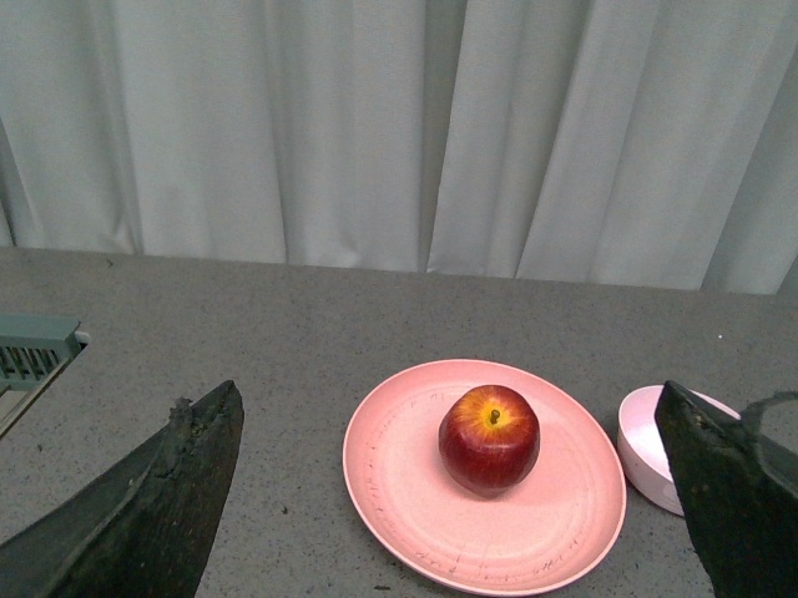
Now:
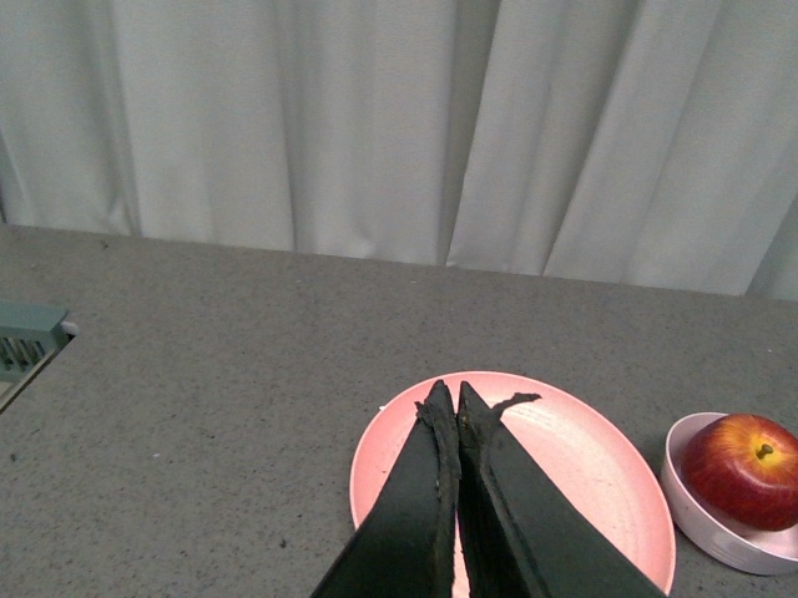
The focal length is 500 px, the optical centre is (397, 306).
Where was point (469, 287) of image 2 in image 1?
[448, 289]
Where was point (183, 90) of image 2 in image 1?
[183, 119]
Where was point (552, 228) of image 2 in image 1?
[522, 234]
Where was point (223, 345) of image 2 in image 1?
[225, 347]
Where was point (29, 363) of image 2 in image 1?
[44, 372]
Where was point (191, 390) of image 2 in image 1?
[197, 386]
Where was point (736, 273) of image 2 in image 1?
[690, 269]
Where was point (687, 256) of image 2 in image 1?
[645, 255]
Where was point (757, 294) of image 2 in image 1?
[711, 288]
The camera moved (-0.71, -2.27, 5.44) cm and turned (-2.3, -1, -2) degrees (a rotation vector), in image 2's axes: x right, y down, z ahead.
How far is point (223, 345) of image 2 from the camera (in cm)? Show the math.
In image 1: (225, 347)
Lens distortion: small
Without the rotation = (225, 347) rotated by (2.3, 1, 2) degrees = (234, 321)
Shift in y = 321 - 345 = -24 px
Pixels from centre = 321 - 306 = 15 px
Depth = (focal length * move down - pixels from centre * move ahead) / shift = (500 * (-2.27) - 15 * 5.44) / (-24) = (-1135 - 81.6) / (-24) = -1216.6 / (-24) = 50.7 cm
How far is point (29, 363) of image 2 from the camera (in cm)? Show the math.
In image 1: (44, 372)
Lens distortion: small
Without the rotation = (44, 372) rotated by (2.3, 1, 2) degrees = (57, 339)
Shift in x = 57 - 29 = 28 px
Pixels from centre = 57 - 397 = -340 px
Depth = (focal length * move right - pixels from centre * move ahead) / shift = (500 * (-0.71) - (-340) * 5.44) / 28 = (-355 - (-1849.6)) / 28 = 1494.6 / 28 = 53.4 cm
